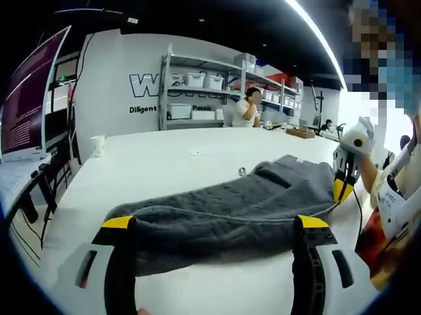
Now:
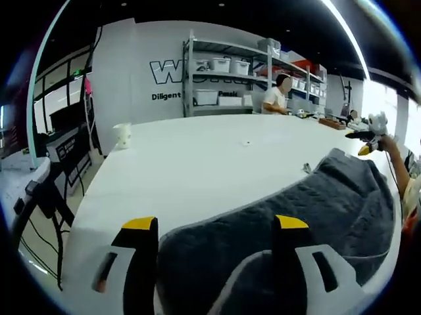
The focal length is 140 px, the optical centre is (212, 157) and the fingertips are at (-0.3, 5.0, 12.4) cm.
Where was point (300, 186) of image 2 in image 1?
[225, 185]
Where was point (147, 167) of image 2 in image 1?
[113, 170]
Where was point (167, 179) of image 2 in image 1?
[126, 178]
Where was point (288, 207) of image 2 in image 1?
[203, 198]
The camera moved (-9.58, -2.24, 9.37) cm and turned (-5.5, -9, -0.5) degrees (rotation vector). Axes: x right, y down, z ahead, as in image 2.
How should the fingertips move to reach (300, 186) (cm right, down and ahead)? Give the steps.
Same point in image 1: (225, 185)
Lens distortion: too large to triangulate
Depth ≈ 23.7 cm
Right of the camera ≈ 17.8 cm
Down from the camera ≈ 5.9 cm
From the fingertips = (right, down, depth) - fingertips = (17.8, 5.9, 23.7) - (-0.3, 5.0, 12.4) = (18.1, 0.9, 11.3) cm
Between the fingers? no
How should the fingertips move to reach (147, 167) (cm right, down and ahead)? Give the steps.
Same point in image 1: (113, 170)
Lens distortion: too large to triangulate
Depth ≈ 32.0 cm
Right of the camera ≈ -16.4 cm
Down from the camera ≈ 2.5 cm
From the fingertips = (right, down, depth) - fingertips = (-16.4, 2.5, 32.0) - (-0.3, 5.0, 12.4) = (-16.1, -2.5, 19.6) cm
Between the fingers? no
